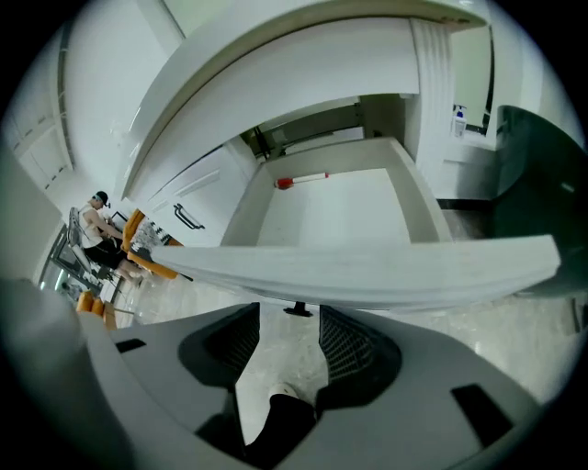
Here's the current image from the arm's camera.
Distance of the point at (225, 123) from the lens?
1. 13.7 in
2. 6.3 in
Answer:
2. 6.3 in
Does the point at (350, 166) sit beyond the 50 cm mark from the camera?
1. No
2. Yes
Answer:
1. No
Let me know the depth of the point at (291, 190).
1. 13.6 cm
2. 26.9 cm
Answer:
2. 26.9 cm
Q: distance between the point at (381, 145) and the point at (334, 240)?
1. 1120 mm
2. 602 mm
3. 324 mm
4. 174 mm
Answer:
4. 174 mm
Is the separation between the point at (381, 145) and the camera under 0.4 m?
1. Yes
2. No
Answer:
1. Yes
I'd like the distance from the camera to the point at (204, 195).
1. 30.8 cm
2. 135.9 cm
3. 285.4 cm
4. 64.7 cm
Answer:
1. 30.8 cm
